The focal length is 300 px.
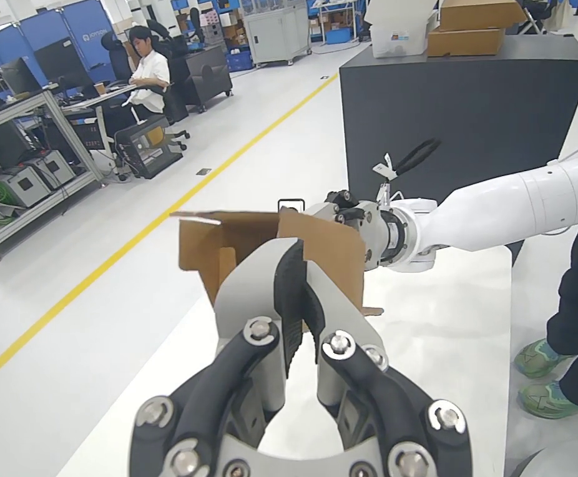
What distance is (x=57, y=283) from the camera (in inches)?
76.81

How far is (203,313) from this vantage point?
63.1cm

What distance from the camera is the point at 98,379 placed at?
1327 mm

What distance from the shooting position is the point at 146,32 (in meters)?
3.020

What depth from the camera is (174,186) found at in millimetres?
2685

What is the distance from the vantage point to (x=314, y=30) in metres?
6.513

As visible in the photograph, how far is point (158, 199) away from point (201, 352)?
2276 mm

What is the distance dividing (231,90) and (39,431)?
490.1 cm

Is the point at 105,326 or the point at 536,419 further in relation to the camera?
the point at 105,326

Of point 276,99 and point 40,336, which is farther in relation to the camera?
point 276,99

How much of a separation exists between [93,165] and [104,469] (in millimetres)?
3062

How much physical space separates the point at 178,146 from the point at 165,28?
178.3cm

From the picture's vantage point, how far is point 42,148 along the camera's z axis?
9.321 ft

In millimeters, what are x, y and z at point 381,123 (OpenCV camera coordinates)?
(338, -421, 1115)

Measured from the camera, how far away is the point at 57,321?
167.5cm

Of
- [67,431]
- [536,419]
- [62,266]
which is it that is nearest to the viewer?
[536,419]

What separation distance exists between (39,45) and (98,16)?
128.5cm

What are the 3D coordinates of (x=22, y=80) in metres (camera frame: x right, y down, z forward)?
(-2.506, -1.495, 2.824)

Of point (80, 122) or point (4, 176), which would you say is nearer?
point (4, 176)

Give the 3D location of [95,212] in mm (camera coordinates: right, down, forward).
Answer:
(-1669, -224, 2612)

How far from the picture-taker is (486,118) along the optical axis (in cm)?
94.8

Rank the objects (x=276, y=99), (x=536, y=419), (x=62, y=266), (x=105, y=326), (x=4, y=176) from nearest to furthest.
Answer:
(x=536, y=419), (x=105, y=326), (x=62, y=266), (x=4, y=176), (x=276, y=99)

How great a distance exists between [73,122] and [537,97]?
3539mm
